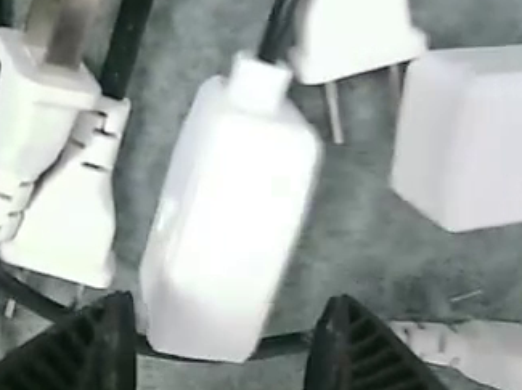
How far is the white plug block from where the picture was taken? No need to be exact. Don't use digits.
One hundred thirty millimetres.

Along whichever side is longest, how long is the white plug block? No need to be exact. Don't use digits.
Fifty-eight millimetres.

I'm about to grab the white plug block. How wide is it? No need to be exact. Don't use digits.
Twenty-eight millimetres.

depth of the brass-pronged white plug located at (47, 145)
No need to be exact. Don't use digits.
One hundred thirty-two millimetres.

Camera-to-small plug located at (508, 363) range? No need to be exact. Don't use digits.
One hundred seventy-three millimetres.

